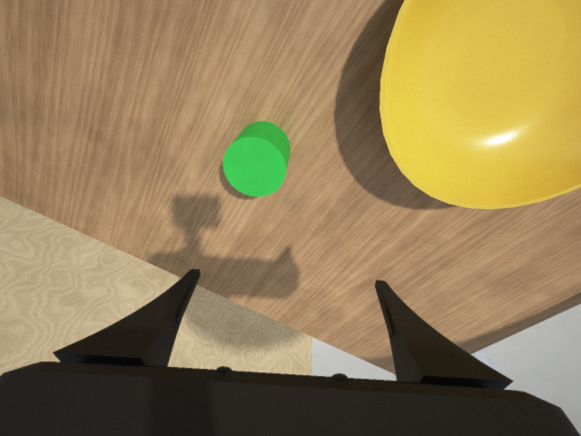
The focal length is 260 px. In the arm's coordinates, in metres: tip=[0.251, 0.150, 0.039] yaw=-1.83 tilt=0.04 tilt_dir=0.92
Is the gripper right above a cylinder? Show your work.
Cylinder: pixel (258, 159)
Going straight down, the gripper lands at: (298, 173)
Error right in the picture ≈ -0.029 m
Error up in the picture ≈ 0.028 m
Picture right, in the arm's axes = (cos(yaw), sin(yaw)) = (cos(-1.83), sin(-1.83)) = (-0.256, -0.967)
Picture up, in the arm's axes = (-sin(yaw), cos(yaw)) = (0.967, -0.256)
Move = error right · picture right + error up · picture up = -0.029 · (-0.256, -0.967) + 0.028 · (0.967, -0.256) = (0.035, 0.021) m
Goal = tip + move = (0.251, 0.150) + (0.035, 0.021) = (0.286, 0.171) m
Length of the move = √(0.035² + 0.021²) = 0.041 m
Lined up (within 0.02 m)? 0.041 ≥ 0.02, so no
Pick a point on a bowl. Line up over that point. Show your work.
Bowl: pixel (485, 99)
Going straight down, the gripper lands at: (298, 173)
Error right in the picture ≈ 0.133 m
Error up in the picture ≈ 0.071 m
Picture right, in the arm's axes = (cos(yaw), sin(yaw)) = (cos(-1.83), sin(-1.83)) = (-0.256, -0.967)
Picture up, in the arm's axes = (-sin(yaw), cos(yaw)) = (0.967, -0.256)
Move = error right · picture right + error up · picture up = 0.133 · (-0.256, -0.967) + 0.071 · (0.967, -0.256) = (0.035, -0.147) m
Goal = tip + move = (0.251, 0.150) + (0.035, -0.147) = (0.286, 0.003) m
Length of the move = √(0.035² + (-0.147)²) = 0.151 m
Already lined up (within 0.02 m)? 0.151 ≥ 0.02, so no
